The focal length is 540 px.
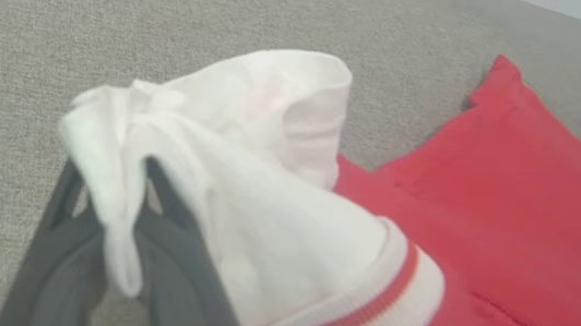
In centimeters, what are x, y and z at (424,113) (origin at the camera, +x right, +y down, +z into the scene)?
(7.4, -2.9, 33.8)

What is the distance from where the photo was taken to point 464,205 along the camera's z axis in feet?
0.971

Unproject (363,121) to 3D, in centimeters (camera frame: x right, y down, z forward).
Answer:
(3.6, -2.3, 30.4)

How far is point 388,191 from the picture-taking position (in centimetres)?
27.7

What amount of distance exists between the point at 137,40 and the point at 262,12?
99 millimetres

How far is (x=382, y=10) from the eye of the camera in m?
0.408

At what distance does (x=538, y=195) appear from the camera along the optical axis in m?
0.325

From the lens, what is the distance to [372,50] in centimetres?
35.8

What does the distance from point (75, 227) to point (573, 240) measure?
0.945 feet

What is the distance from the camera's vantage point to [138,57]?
24.6 cm

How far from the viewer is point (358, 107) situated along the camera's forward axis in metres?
0.309

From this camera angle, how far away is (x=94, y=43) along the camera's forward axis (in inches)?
9.33

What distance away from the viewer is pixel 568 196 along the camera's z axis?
1.089 feet

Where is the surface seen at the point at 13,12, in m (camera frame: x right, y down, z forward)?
(-0.128, -0.070, 0.224)
